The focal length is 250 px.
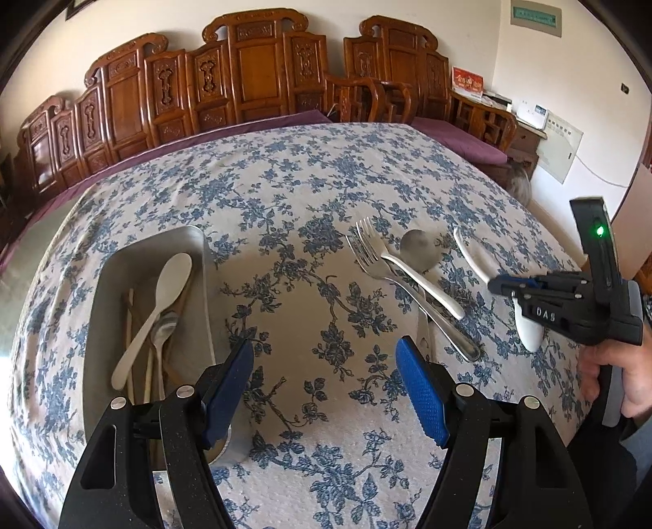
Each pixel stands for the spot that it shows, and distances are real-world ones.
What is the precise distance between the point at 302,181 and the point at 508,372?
371 mm

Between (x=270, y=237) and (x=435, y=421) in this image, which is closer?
(x=435, y=421)

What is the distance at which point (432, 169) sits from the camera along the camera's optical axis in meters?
0.433

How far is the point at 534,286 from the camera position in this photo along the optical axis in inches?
7.09

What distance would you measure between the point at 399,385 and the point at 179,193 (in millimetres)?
419

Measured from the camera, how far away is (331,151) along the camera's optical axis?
17.91 inches

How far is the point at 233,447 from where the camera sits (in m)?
0.113

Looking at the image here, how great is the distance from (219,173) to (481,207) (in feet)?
1.519

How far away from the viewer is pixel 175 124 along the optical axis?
35.04 inches

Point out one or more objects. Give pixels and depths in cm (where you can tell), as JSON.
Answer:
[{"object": "blue floral cloth", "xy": [326, 183], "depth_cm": 36.1}, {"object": "grey tray", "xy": [102, 293]}, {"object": "white spoon", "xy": [157, 309], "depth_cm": 19.5}, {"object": "metal fork", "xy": [408, 285], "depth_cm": 22.9}]

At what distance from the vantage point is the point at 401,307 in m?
0.226

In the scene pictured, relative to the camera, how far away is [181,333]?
19.9 centimetres

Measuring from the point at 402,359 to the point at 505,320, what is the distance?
19.0 cm

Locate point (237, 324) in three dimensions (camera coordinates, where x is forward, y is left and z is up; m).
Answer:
(0.209, 0.078, -0.042)

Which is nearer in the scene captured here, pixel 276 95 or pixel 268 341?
pixel 268 341

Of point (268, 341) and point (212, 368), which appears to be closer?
point (212, 368)

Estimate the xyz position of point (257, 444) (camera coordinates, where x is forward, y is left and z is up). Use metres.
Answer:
(0.145, 0.049, -0.120)

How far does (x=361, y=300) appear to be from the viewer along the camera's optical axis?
23.0 cm
